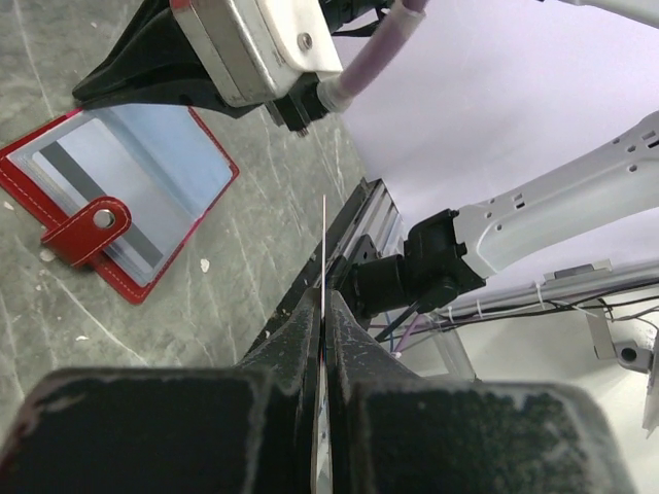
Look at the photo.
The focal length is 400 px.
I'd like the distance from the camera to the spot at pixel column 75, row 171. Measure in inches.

8.8 inches

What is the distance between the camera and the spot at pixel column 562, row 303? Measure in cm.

69.4 centimeters

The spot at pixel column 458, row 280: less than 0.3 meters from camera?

no

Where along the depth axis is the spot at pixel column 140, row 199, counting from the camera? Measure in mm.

252 millimeters

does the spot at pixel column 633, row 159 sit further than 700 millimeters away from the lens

no

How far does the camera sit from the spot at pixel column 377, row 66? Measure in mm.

130 millimeters

